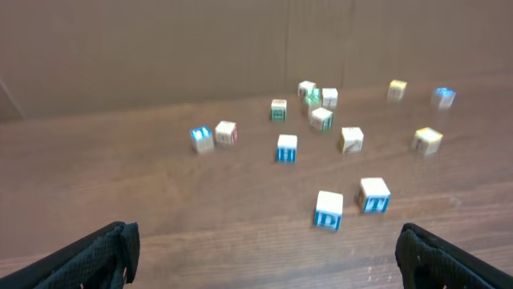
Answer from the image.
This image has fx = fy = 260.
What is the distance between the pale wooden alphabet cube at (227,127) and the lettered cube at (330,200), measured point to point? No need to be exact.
23 cm
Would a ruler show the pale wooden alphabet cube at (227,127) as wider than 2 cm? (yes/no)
yes
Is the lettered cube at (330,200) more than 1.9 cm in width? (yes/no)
yes
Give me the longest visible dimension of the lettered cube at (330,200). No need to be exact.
4 cm
